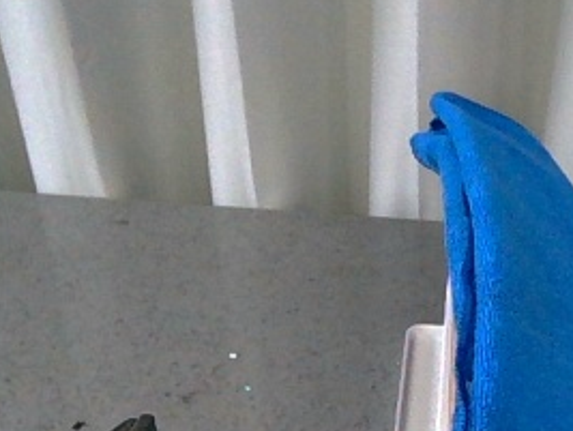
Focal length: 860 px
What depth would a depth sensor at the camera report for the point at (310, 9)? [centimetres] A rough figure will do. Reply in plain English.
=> It's roughly 69 cm from the lens.
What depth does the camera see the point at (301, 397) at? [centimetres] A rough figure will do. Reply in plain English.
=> 53 cm from the camera.
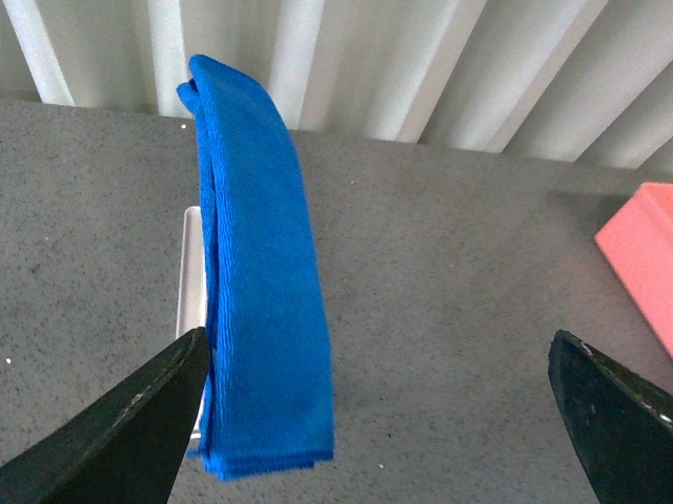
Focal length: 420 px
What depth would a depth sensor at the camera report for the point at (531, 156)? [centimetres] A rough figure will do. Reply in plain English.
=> It's roughly 73 cm from the lens.
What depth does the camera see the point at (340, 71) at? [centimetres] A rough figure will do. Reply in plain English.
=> 56 cm from the camera.
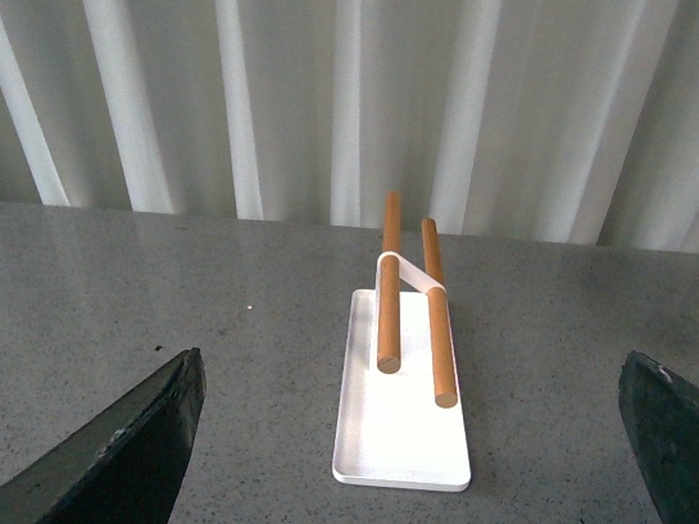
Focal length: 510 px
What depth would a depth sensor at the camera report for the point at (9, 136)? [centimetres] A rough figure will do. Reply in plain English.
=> It's roughly 75 cm from the lens.
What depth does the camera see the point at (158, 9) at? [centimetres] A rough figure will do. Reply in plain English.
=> 62 cm from the camera.
